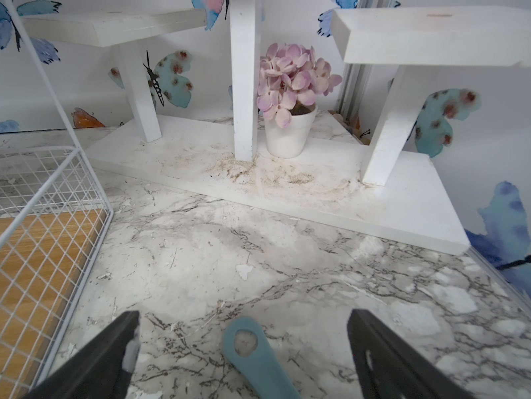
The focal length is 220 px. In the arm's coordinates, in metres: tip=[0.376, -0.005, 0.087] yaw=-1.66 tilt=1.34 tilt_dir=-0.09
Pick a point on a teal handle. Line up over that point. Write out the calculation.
Teal handle: at (253, 356)
Going straight down, the gripper lands at: (240, 381)
Error right in the image ~ 0.008 m
Error up in the image ~ 0.012 m
Image right, in the arm's axes = (cos(yaw), sin(yaw)) = (cos(-1.66), sin(-1.66)) = (-0.089, -0.996)
Image up, in the arm's axes = (-sin(yaw), cos(yaw)) = (0.996, -0.089)
Move = error right * image right + error up * image up = 0.008 * (-0.089, -0.996) + 0.012 * (0.996, -0.089) = (0.011, -0.009) m
Goal = tip + move = (0.376, -0.005) + (0.011, -0.009) = (0.387, -0.014) m
Distance to move = sqrt(0.011**2 + (-0.009)**2) = 0.014 m
Lined up before the move (within 0.02 m)? 0.014 < 0.02, so yes
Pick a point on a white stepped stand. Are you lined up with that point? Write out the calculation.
White stepped stand: at (316, 193)
Going straight down, the gripper lands at: (240, 381)
Error right in the image ~ 0.086 m
Error up in the image ~ 0.159 m
Image right, in the arm's axes = (cos(yaw), sin(yaw)) = (cos(-1.66), sin(-1.66)) = (-0.089, -0.996)
Image up, in the arm's axes = (-sin(yaw), cos(yaw)) = (0.996, -0.089)
Move = error right * image right + error up * image up = 0.086 * (-0.089, -0.996) + 0.159 * (0.996, -0.089) = (0.151, -0.100) m
Goal = tip + move = (0.376, -0.005) + (0.151, -0.100) = (0.527, -0.105) m
Distance to move = sqrt(0.151**2 + (-0.100)**2) = 0.181 m
Lined up (within 0.02 m)? 0.181 >= 0.02, so no
